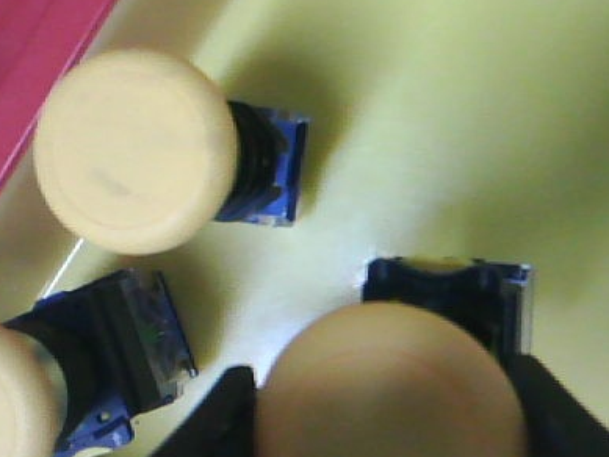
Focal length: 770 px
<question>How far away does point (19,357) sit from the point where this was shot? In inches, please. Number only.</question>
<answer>6.1</answer>
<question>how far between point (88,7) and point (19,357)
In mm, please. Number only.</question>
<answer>89</answer>
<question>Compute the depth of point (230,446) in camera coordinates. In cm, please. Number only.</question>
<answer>9.2</answer>
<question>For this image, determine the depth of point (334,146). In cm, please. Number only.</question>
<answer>21.5</answer>
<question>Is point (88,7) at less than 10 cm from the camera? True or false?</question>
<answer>False</answer>
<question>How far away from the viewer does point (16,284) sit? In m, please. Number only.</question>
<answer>0.228</answer>
